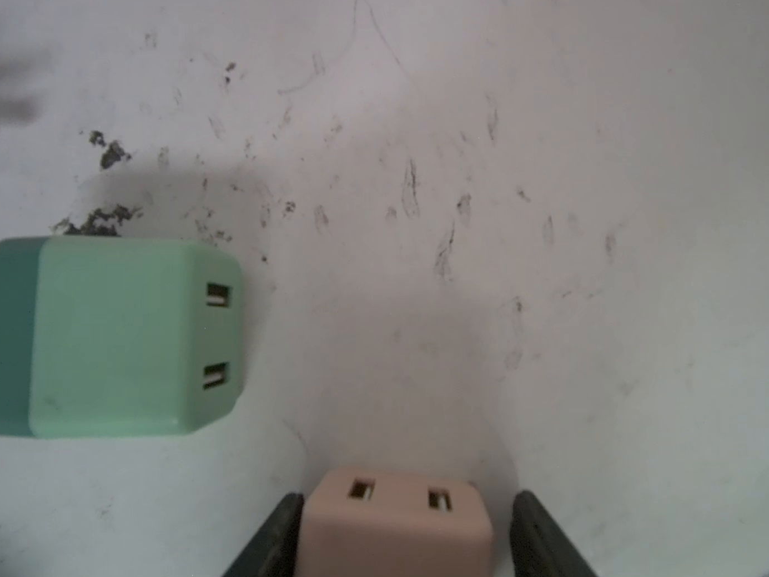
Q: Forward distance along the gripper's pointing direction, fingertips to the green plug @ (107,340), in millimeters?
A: It's 5mm.
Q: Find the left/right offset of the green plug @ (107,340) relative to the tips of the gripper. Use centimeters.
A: My estimate is 6cm to the left.
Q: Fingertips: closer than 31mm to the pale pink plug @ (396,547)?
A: yes
